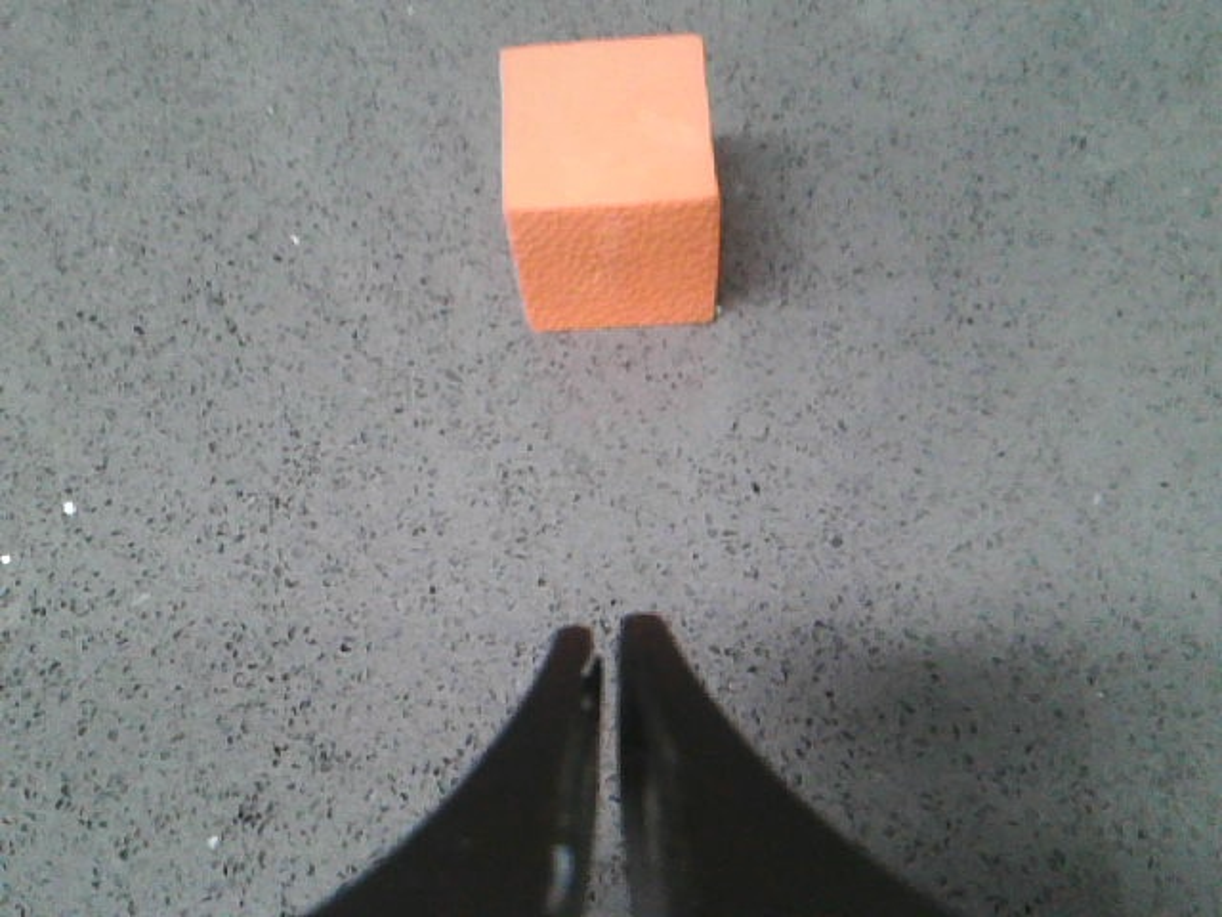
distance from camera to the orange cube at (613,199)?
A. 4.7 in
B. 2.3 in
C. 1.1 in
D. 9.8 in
D
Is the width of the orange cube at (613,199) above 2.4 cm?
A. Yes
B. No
A
